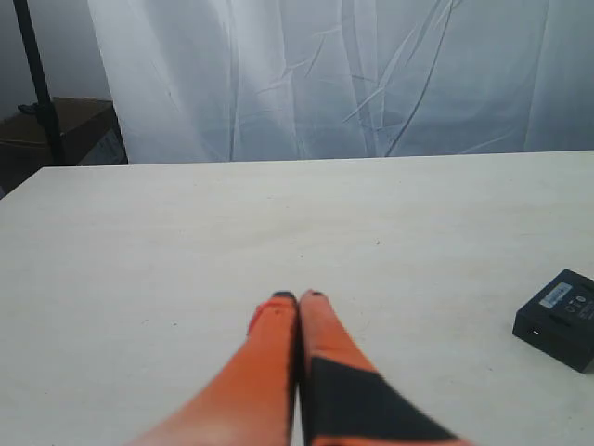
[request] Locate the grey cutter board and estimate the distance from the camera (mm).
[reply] I don't see the grey cutter board anywhere in the frame.
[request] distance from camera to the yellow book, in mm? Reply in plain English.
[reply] The camera can't see the yellow book from here.
[request] Of the point at column 336, row 285 and the dark pole, which sits deeper in the scene? Reply in plain English.
[reply] That's the dark pole.
